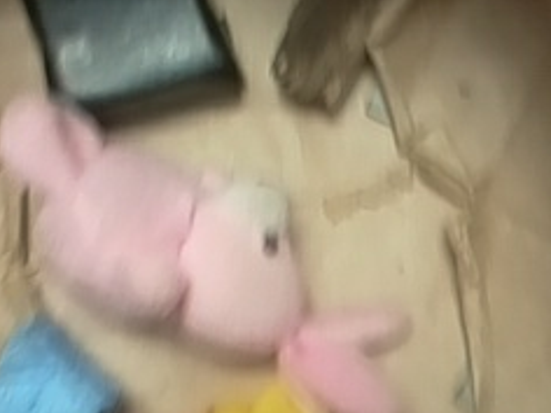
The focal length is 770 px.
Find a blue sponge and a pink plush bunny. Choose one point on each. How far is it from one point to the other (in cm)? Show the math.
Blue sponge: at (50, 409), depth ≈ 17.5 cm
Pink plush bunny: at (157, 241), depth ≈ 17.3 cm
Offset in the image plane ≈ 4.6 cm
Depth offset = 17.5 - 17.3 = 0.2 cm
Total distance = sqrt(offset in the image plane^2 + depth offset^2) = sqrt(4.6^2 + 0.2^2) = 4.6 cm
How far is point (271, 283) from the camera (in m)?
0.176
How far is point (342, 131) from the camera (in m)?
0.209
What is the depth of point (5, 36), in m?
0.209
